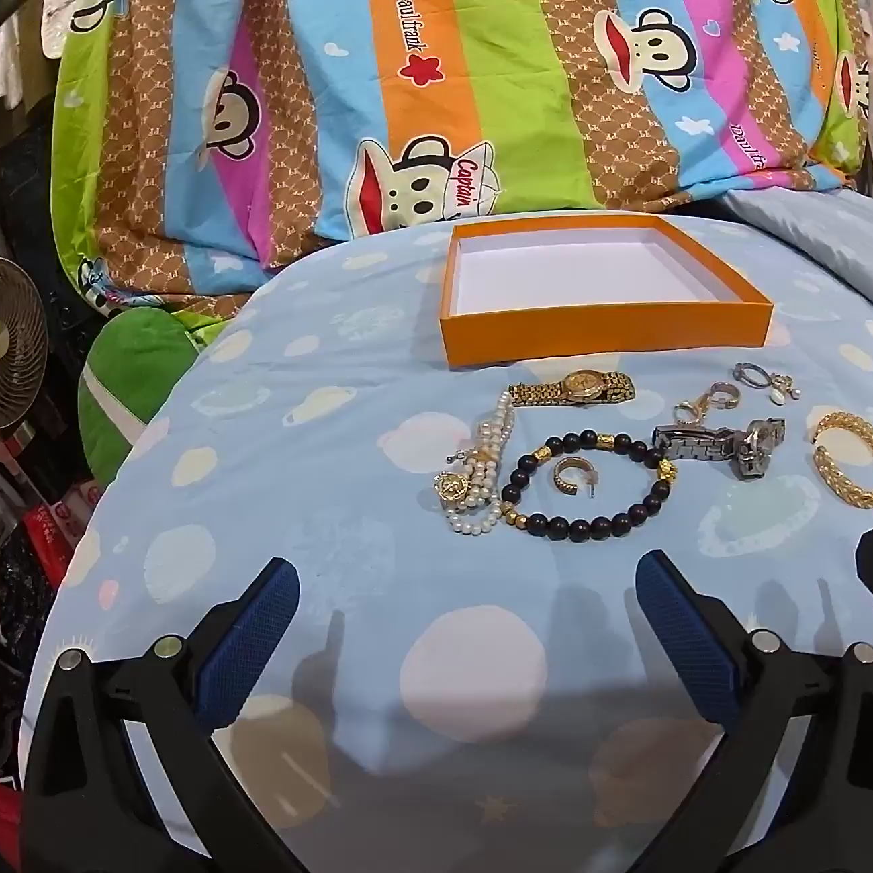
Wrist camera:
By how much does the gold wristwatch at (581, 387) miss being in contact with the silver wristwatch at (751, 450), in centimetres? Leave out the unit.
3.5

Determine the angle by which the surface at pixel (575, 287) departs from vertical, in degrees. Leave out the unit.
89

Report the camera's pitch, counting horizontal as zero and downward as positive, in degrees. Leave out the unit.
43

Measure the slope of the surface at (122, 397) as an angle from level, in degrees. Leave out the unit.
56

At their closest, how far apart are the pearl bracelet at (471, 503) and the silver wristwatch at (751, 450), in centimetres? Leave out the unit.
6.2

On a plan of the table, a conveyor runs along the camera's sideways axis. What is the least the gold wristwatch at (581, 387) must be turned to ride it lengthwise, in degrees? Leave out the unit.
15

